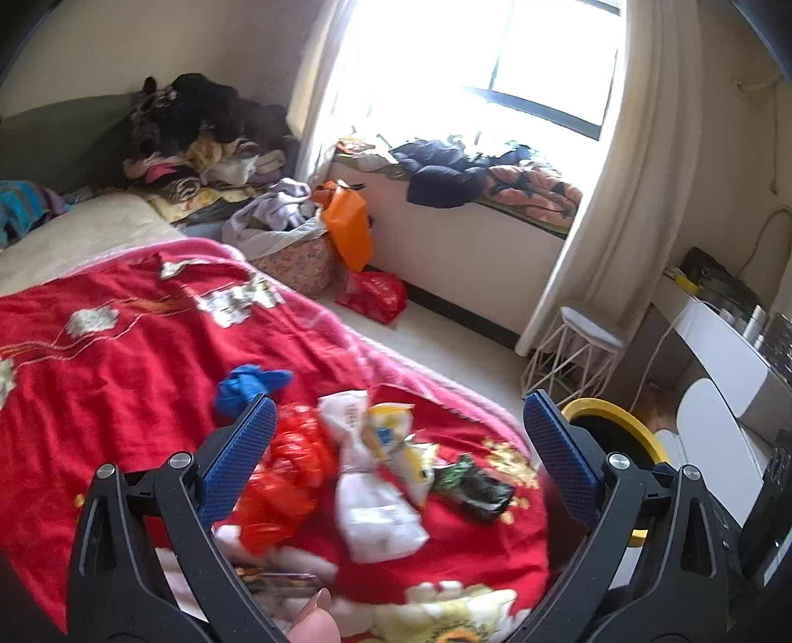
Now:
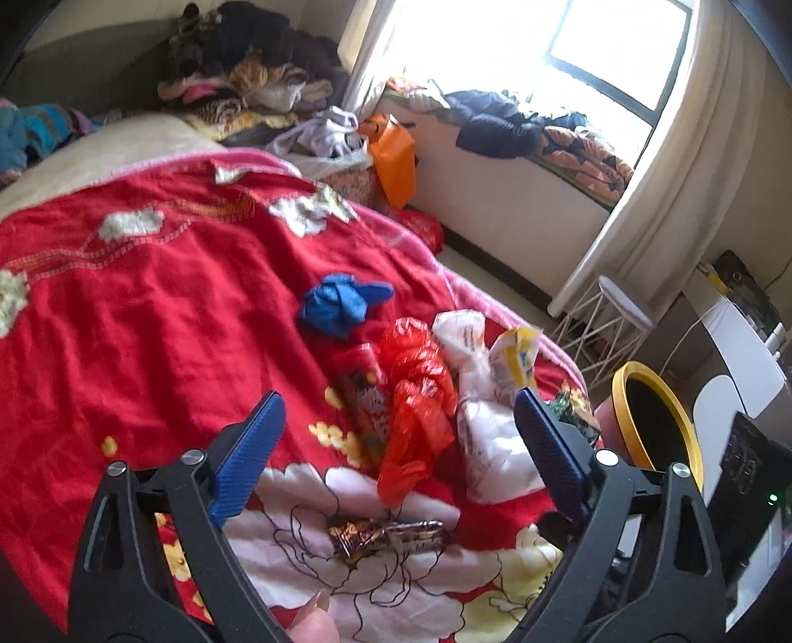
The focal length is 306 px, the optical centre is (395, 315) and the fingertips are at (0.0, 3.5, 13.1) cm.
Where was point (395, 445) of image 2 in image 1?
[244, 510]
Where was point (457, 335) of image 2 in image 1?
[340, 413]
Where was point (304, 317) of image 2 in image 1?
[216, 405]
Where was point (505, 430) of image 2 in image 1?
[364, 501]
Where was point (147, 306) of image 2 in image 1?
[102, 396]
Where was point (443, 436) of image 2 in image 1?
[298, 504]
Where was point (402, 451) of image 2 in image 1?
[247, 515]
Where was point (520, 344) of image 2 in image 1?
[382, 421]
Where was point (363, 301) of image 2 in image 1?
[264, 388]
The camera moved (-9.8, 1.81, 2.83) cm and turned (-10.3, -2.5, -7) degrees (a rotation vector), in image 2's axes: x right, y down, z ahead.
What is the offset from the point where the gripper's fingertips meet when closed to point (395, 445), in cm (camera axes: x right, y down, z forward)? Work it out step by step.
Same point in image 1: (244, 510)
Lens distortion: too large to triangulate
Depth by eye ≈ 13.8 cm
Right of the camera ≈ 0.0 cm
Down from the camera ≈ 6.3 cm
Offset = (right, down, depth) - fingertips = (0.0, 6.3, 13.8) - (0.0, 3.5, 13.1) = (0.0, 2.8, 0.7) cm
If I closed now, would that point be between the fingertips? no
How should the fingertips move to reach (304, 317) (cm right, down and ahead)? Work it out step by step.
Same point in image 1: (216, 405)
Lens distortion: too large to triangulate
Depth by eye ≈ 24.4 cm
Right of the camera ≈ -7.5 cm
Down from the camera ≈ 0.2 cm
Offset = (right, down, depth) - fingertips = (-7.5, 0.2, 24.4) - (0.0, 3.5, 13.1) = (-7.5, -3.3, 11.3) cm
If I closed now, would that point be between the fingertips? no
